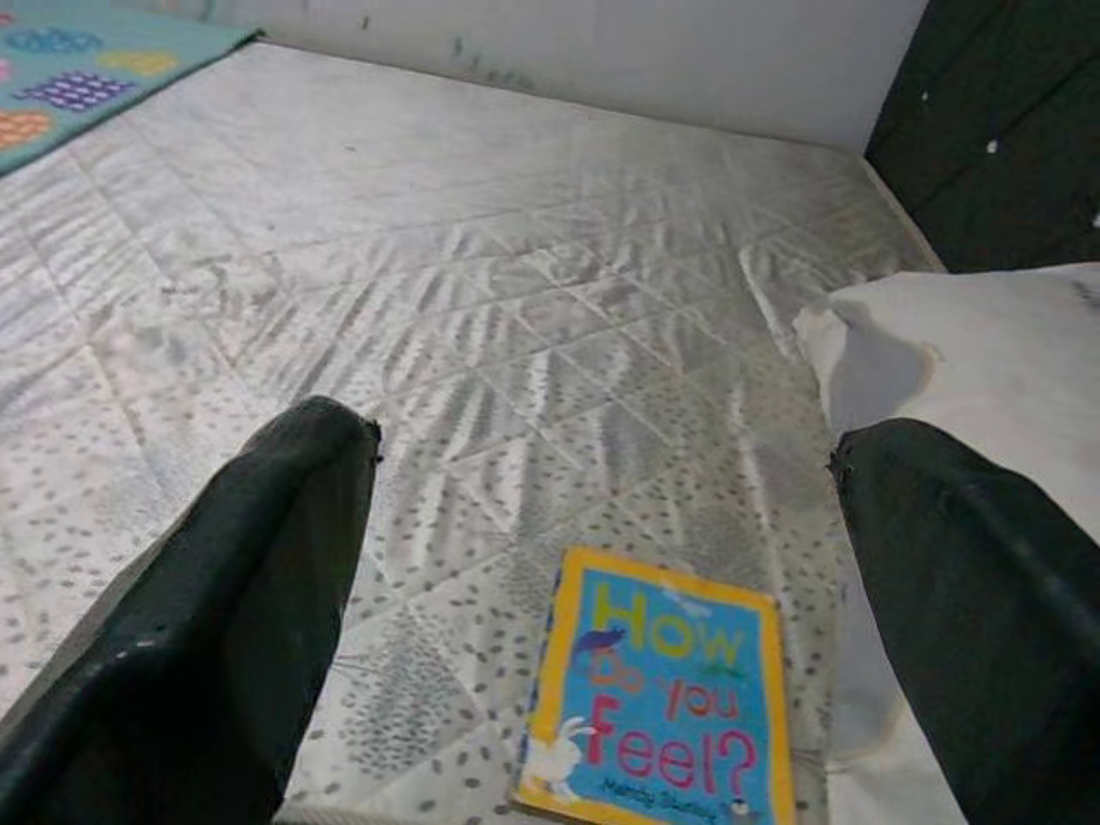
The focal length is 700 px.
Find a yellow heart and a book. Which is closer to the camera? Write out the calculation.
Yellow heart: pixel (146, 64), depth: about 117.5 cm
Book: pixel (659, 714), depth: about 44.3 cm
Compare the depths: 44.3 < 117.5
Closer: book
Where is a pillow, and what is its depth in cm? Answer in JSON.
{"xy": [987, 356], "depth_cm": 56.1}
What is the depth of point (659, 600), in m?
0.508
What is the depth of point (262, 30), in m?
1.392
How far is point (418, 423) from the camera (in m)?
0.615
